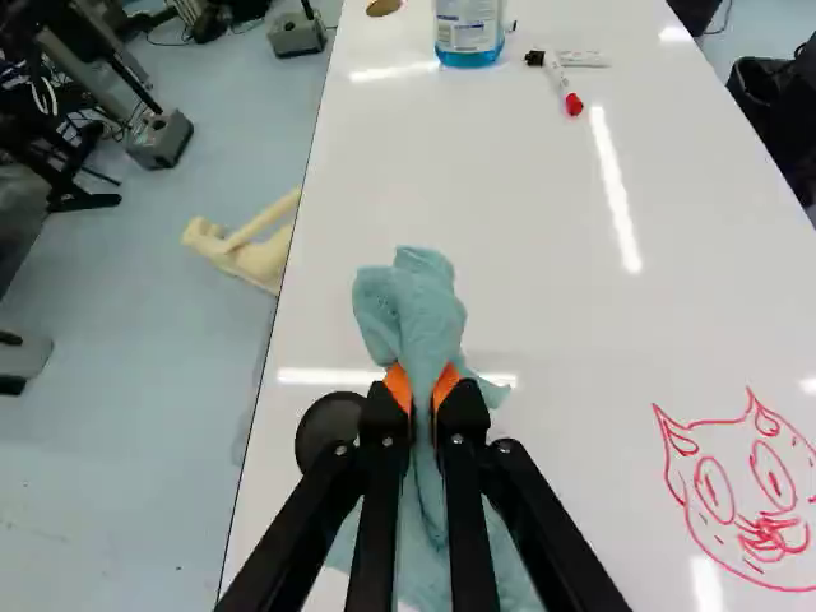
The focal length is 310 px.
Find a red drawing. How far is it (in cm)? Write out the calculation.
Pixel: (747, 499)
Edge pixels: (733, 418), (757, 583)
Size in the image = sqrt((757 - 733)^2 + (583 - 418)^2) = 167 px
True size ≈ 12.0 cm
Distance = focal length * true size / size in the image = 310 * 12.0 / 167 = 22.3 cm
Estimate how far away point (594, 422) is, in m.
0.265
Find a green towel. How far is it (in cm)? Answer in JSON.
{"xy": [417, 314], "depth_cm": 16.6}
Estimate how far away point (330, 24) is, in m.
2.116
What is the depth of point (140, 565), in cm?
97.1
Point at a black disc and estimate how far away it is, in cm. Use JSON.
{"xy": [328, 431], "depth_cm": 28.4}
